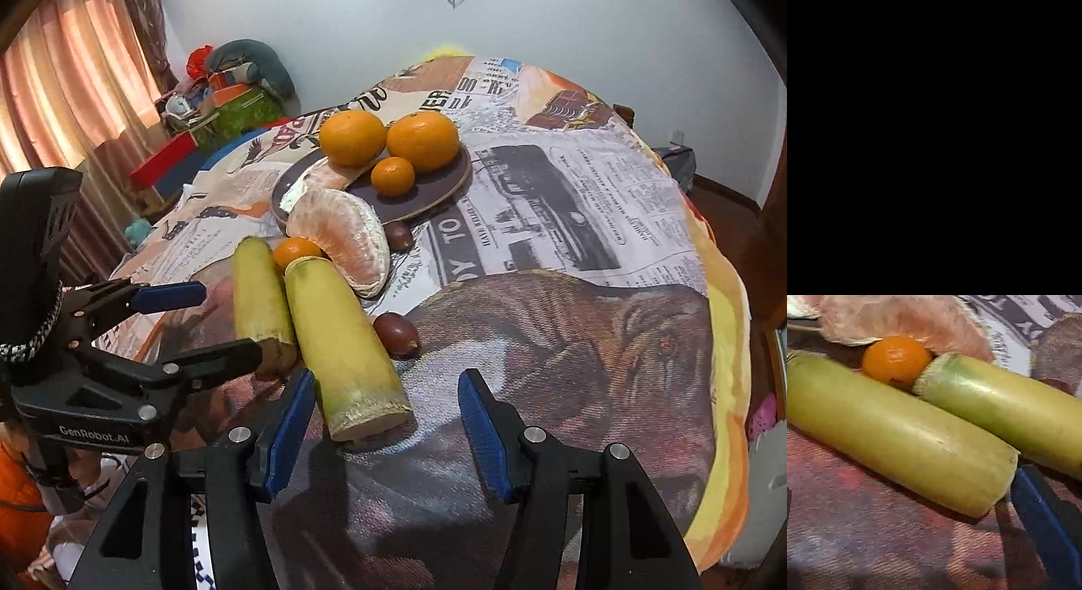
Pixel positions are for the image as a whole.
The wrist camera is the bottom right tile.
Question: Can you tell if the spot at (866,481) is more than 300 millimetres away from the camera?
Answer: No.

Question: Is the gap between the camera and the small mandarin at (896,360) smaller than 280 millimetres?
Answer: Yes.

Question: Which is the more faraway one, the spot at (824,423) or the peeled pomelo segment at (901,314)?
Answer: peeled pomelo segment at (901,314)

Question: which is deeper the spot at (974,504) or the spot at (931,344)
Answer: spot at (931,344)

